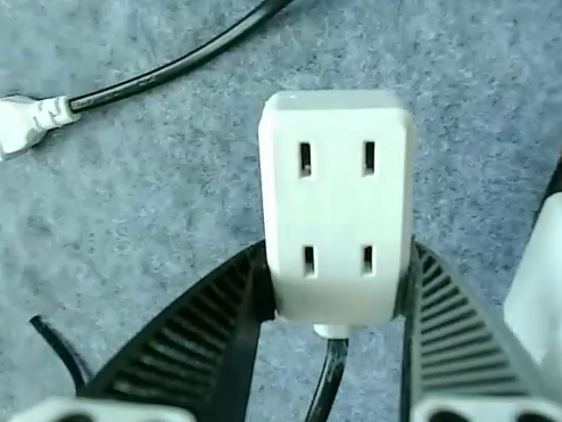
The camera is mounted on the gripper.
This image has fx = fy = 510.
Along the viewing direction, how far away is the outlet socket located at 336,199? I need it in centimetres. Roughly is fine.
roughly 11 centimetres
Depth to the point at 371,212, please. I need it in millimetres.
roughly 115 millimetres
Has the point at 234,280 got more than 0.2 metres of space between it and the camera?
no
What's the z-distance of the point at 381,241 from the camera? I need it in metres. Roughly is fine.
roughly 0.12 metres
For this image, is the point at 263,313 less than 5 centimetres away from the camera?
no
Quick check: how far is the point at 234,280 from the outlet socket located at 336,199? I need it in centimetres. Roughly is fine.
roughly 3 centimetres
